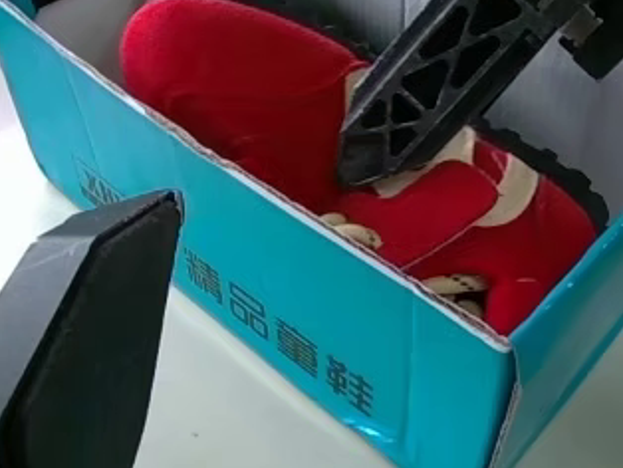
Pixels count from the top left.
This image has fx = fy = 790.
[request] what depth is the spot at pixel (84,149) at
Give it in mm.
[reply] Around 234mm.
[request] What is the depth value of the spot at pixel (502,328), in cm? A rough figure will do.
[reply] It's about 19cm away.
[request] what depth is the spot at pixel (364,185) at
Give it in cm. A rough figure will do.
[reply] About 22cm from the camera.
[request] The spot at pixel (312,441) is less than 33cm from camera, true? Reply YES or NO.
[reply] YES
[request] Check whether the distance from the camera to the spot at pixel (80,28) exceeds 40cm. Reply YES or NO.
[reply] NO
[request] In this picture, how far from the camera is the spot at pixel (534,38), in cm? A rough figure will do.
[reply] 18cm.
